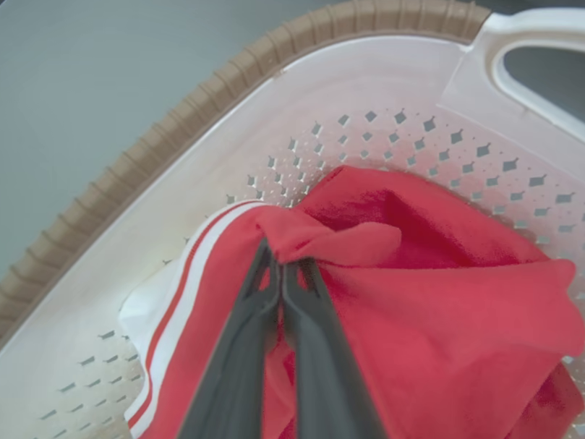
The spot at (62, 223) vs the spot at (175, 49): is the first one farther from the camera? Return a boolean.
False
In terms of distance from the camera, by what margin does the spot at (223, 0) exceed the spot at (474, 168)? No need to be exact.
17cm.
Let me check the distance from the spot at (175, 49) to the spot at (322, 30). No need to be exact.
24cm.
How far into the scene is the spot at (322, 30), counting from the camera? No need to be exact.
13cm.
